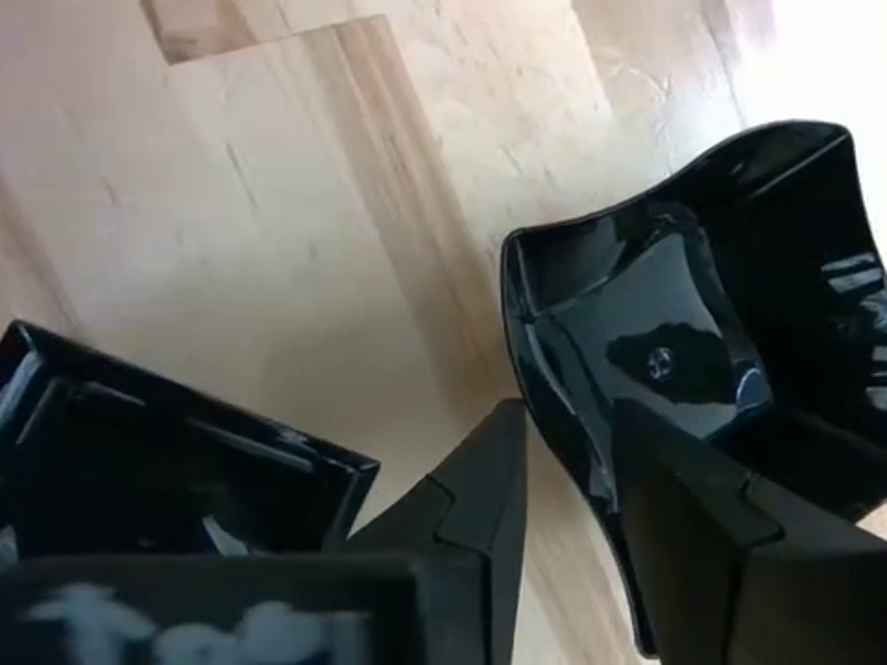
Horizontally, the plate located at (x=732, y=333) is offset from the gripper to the right.
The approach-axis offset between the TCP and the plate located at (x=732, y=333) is 1.3 inches.
